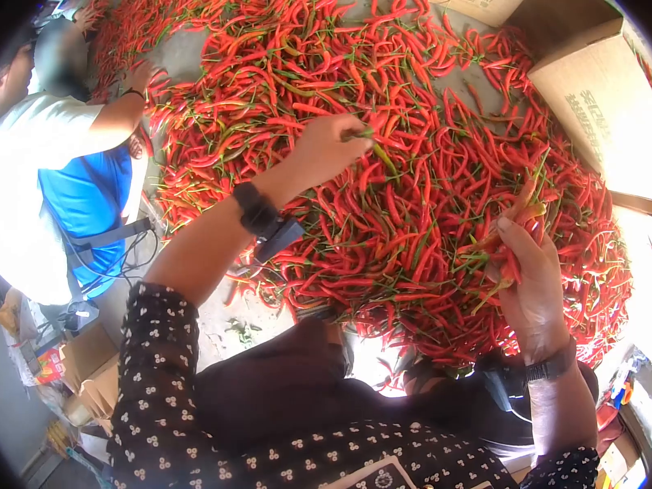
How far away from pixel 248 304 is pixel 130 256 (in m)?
0.347

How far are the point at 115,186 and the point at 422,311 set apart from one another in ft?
2.320

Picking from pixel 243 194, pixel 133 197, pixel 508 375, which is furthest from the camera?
pixel 133 197

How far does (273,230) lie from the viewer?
0.285 meters

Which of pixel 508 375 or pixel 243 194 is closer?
pixel 508 375

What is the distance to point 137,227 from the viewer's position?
0.452 meters

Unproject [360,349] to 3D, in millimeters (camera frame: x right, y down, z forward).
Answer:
(77, 234, 521)

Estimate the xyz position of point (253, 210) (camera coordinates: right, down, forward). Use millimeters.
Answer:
(-74, -35, 249)

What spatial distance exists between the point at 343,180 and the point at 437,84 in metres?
0.266

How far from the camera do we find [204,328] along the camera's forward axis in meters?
0.582

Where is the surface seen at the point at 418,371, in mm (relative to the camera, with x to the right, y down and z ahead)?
(208, 283, 485)

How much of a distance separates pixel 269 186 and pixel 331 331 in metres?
0.299

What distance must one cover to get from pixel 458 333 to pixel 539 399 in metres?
0.253

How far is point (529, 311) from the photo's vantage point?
14.9 centimetres

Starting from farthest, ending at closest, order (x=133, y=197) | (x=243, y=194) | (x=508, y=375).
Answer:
(x=133, y=197) → (x=243, y=194) → (x=508, y=375)

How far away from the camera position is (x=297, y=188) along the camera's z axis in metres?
0.267

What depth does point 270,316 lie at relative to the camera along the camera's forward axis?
0.539 m

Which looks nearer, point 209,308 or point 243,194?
point 243,194

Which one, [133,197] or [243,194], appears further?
[133,197]

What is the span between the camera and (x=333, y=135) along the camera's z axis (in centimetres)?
26.5

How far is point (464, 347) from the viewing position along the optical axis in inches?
15.05

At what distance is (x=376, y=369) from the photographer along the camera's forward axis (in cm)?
52.6

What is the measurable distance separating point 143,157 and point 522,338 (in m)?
0.781
